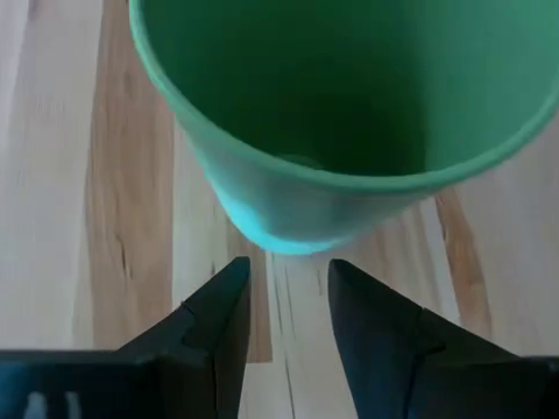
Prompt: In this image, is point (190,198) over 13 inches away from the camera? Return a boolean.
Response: False

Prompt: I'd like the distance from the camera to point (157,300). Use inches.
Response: 6.7

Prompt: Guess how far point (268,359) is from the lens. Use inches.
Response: 6.5

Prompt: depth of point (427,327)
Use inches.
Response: 2.7

